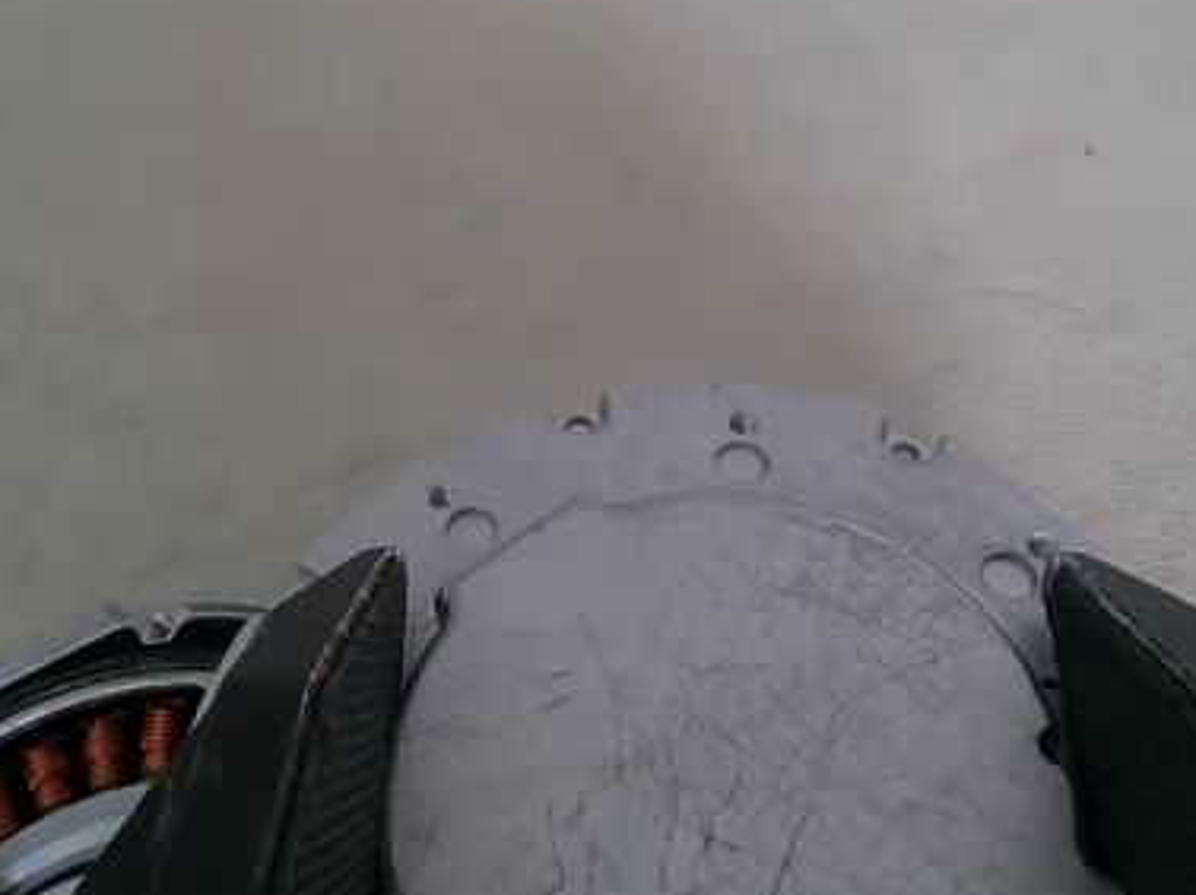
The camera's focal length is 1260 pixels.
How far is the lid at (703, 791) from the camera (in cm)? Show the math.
Physical span: about 5.1 cm
Endpoints: (388, 838), (1053, 740)
Span in pixels = sqrt((1053 - 388)^2 + (838 - 740)^2) = 672 px
Depth = focal length * physical span / span in pixels = 1260 * 5.1 / 672 = 9.6 cm
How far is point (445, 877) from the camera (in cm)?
9.0
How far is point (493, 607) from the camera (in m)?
0.104
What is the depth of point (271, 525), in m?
0.141
